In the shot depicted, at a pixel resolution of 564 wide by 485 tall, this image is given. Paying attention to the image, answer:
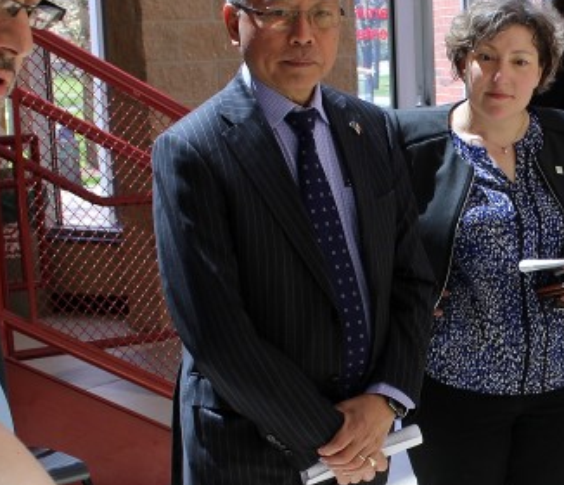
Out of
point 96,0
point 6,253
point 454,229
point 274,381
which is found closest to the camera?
point 274,381

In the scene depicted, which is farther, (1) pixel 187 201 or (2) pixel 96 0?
(2) pixel 96 0

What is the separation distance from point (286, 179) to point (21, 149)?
96.8 inches

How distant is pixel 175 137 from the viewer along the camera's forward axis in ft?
7.87

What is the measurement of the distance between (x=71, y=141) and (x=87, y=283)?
508 millimetres

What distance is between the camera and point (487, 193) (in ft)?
9.78

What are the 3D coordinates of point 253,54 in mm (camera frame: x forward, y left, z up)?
(2468, 46, 309)

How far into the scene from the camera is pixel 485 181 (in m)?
2.99

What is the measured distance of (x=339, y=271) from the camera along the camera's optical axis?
8.01ft

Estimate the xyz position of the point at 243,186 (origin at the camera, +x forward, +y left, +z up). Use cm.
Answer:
(237, 6, 9)

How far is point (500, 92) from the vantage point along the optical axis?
9.81 feet

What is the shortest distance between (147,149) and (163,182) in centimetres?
300

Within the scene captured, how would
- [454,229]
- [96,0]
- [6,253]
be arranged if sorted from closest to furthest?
[454,229] → [6,253] → [96,0]

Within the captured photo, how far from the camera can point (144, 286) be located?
16.4ft

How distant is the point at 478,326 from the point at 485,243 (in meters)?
0.17

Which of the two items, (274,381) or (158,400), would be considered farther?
(158,400)

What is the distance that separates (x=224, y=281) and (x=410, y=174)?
2.54 feet

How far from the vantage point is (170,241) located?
94.5 inches

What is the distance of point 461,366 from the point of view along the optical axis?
9.60ft

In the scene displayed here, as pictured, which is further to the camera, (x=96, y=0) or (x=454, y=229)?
(x=96, y=0)

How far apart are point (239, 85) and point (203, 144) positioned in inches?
6.2

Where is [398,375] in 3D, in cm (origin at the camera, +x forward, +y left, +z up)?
(252, -20, -23)

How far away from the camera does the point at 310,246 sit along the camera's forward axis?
94.3 inches
